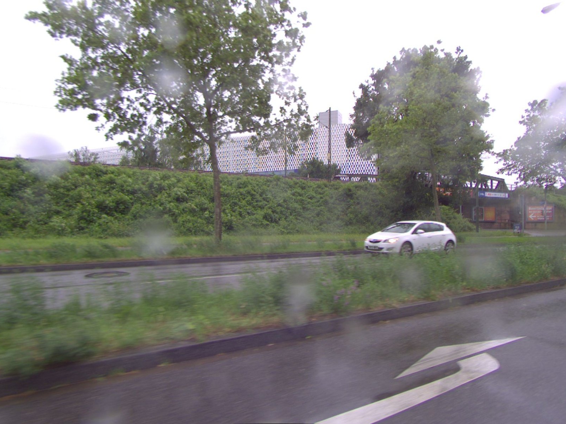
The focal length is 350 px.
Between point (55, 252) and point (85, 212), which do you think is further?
point (85, 212)

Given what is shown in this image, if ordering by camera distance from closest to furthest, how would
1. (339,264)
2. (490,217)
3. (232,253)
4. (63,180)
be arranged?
(339,264), (232,253), (63,180), (490,217)

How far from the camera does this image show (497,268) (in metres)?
7.58

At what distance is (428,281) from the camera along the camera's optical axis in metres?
6.14

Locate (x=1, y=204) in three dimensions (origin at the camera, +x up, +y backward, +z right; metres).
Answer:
(0.45, -21.41, -17.51)

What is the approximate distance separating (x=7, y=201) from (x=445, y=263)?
25.3 m

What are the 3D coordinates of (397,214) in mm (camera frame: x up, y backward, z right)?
(-222, -33725, 11063)

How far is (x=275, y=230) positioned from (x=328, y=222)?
20.3 feet

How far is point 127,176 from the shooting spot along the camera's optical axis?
27082 mm

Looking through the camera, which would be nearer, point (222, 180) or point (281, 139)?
point (281, 139)

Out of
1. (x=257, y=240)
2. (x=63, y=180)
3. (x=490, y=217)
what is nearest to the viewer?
(x=257, y=240)

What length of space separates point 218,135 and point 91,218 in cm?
1372

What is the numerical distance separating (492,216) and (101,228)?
210ft

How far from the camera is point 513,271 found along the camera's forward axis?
287 inches

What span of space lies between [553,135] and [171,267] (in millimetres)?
36265

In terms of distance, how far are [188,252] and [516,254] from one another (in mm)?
9516

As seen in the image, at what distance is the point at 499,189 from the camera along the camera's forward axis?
60526mm

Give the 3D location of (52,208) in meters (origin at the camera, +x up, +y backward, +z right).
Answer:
(0.20, -22.75, -15.16)

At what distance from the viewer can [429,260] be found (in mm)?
6485

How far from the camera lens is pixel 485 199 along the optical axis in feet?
213

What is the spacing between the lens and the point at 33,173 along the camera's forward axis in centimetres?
2449

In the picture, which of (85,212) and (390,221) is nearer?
(85,212)

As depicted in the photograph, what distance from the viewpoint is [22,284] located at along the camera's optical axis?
969cm
